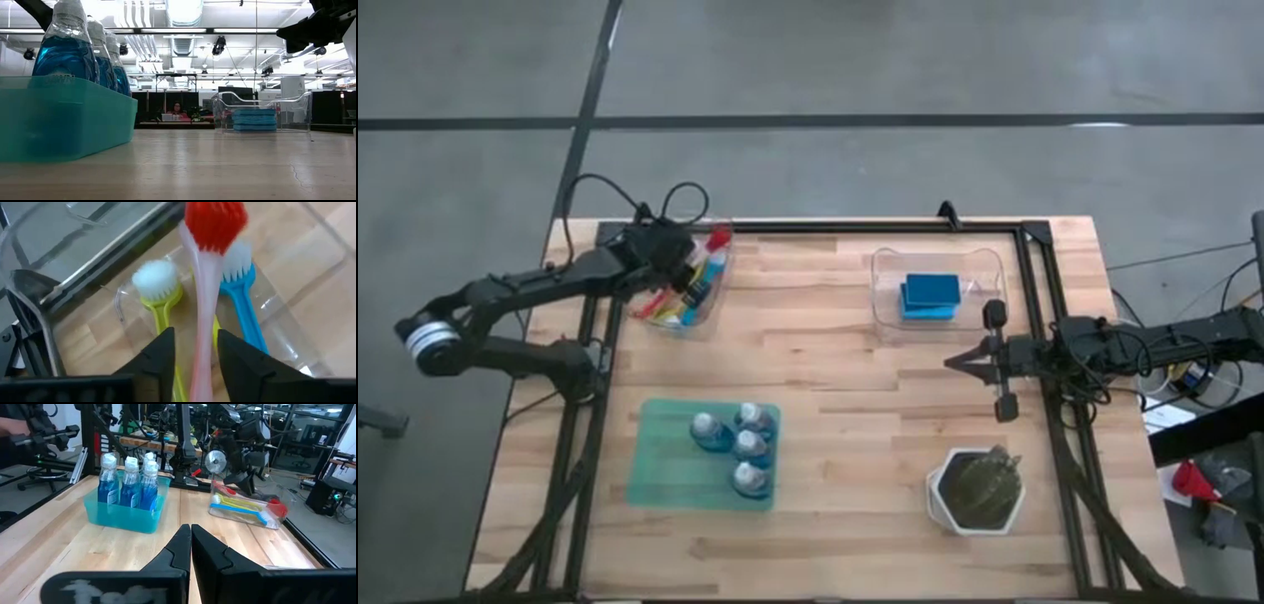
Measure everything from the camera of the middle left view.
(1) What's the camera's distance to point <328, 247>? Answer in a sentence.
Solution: Point <328, 247> lies at roughly 205 mm from the camera.
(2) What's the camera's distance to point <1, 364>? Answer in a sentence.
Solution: Point <1, 364> lies at roughly 198 mm from the camera.
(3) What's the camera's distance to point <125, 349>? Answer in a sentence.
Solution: Point <125, 349> lies at roughly 217 mm from the camera.
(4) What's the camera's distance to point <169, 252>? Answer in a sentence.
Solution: Point <169, 252> lies at roughly 225 mm from the camera.
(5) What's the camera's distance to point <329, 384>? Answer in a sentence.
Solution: Point <329, 384> lies at roughly 36 mm from the camera.
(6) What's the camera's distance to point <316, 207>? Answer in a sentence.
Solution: Point <316, 207> lies at roughly 218 mm from the camera.
